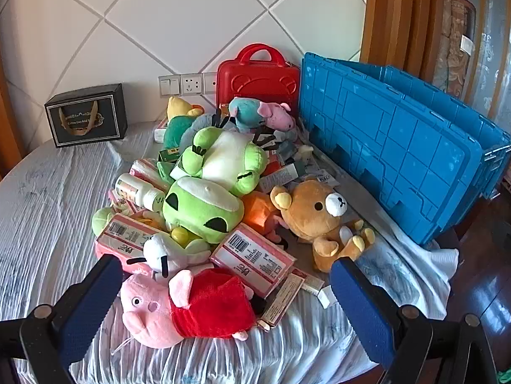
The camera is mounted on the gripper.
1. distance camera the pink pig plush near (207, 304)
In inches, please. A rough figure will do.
13 inches.
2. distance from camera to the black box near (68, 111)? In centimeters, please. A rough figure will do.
72 centimeters.
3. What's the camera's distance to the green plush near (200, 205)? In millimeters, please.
414 millimeters.
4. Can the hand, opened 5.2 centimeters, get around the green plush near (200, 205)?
No.
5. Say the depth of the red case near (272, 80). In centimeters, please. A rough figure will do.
79 centimeters.
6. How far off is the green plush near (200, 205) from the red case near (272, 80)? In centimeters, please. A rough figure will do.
57 centimeters.
